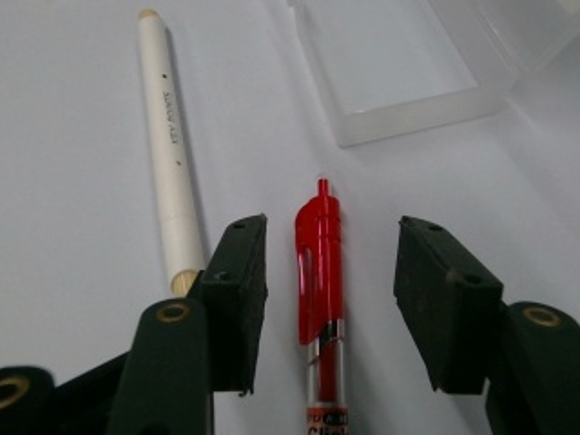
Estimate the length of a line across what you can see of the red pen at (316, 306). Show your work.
Physical size ~ 1.5 cm
Edge pixels: (297, 307), (342, 306)
Size in the image = sqrt((342 - 297)**2 + (307 - 306)**2) = 45 px
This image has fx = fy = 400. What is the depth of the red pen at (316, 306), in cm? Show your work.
Depth = focal length * physical size / size in the image = 400 * 1.5 / 45 = 13.3 cm
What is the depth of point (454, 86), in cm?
17.0
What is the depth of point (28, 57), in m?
0.20
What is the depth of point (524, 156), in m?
0.15
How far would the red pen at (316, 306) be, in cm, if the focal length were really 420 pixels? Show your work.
Depth = focal length * physical size / size in the image = 420 * 1.5 / 45 = 14.0 cm
